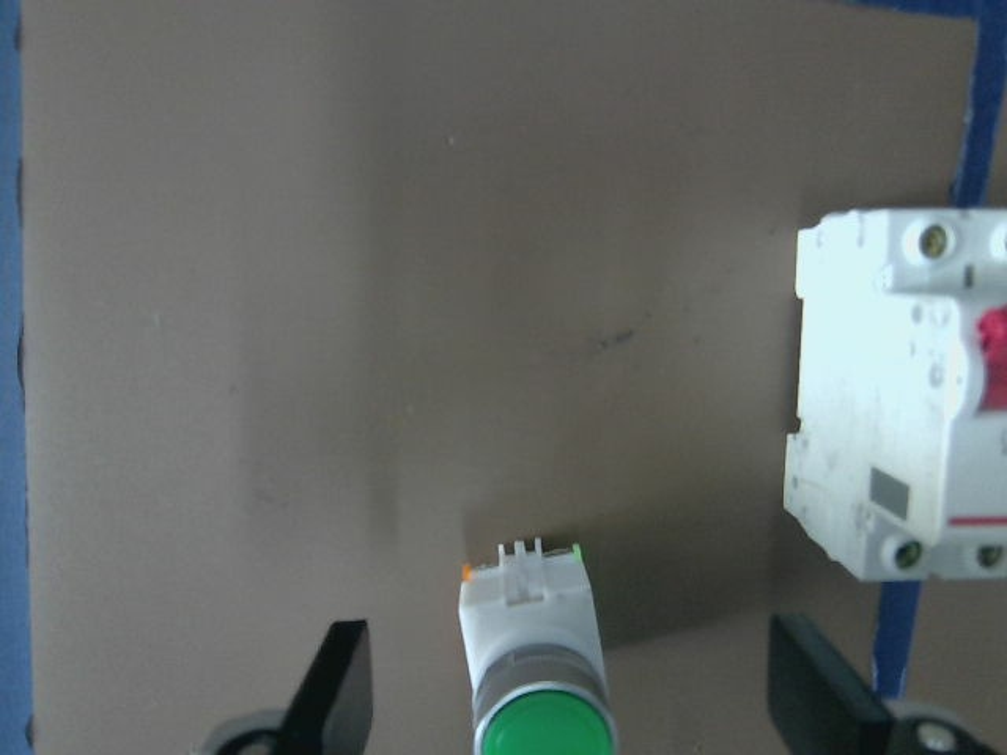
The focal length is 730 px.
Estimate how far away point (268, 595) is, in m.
0.195
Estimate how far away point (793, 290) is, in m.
0.187
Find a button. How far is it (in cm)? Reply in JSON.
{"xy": [537, 669], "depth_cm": 14.4}
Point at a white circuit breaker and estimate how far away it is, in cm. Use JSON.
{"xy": [905, 401], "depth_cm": 13.9}
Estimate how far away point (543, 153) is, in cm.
18.0
